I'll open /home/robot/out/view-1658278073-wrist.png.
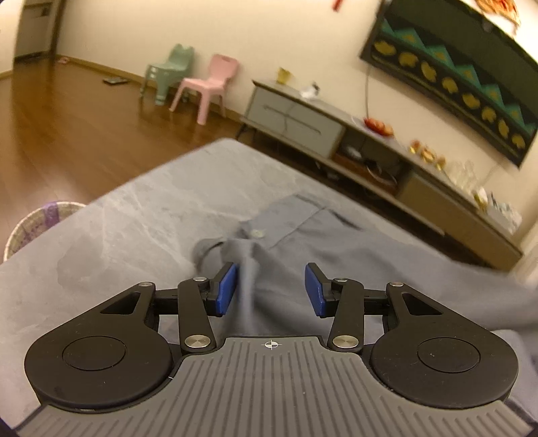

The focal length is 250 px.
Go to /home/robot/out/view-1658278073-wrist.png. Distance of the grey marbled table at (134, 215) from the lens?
28 centimeters.
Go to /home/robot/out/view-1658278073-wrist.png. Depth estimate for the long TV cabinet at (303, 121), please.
150 centimeters.
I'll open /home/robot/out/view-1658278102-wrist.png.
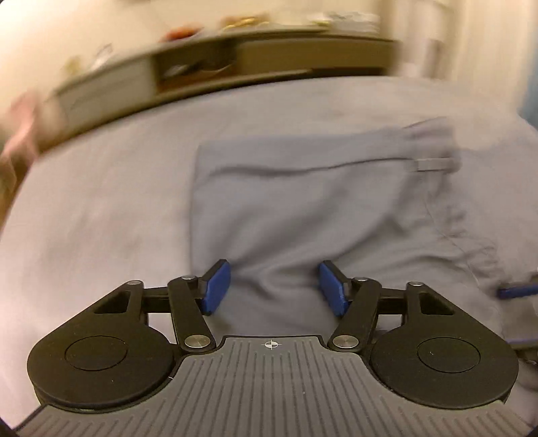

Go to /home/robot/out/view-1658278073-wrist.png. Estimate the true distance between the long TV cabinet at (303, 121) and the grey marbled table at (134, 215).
140 centimeters.
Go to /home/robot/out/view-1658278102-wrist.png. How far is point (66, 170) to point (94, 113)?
119 centimeters.
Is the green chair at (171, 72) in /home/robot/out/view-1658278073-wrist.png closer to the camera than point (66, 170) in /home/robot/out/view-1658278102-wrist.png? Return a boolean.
False
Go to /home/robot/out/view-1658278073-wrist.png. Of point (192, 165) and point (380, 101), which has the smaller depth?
Point (192, 165).
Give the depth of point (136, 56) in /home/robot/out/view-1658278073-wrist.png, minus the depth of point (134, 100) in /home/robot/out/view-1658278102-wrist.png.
95 centimeters.
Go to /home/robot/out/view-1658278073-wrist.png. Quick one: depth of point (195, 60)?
195 centimeters.
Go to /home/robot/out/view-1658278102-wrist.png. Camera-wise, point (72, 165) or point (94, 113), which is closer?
Point (72, 165).
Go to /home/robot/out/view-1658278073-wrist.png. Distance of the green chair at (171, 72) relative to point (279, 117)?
114 centimeters.
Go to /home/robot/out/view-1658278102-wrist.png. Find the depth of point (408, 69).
151 centimeters.
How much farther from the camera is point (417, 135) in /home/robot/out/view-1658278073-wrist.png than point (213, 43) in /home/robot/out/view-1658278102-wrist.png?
28 centimeters.
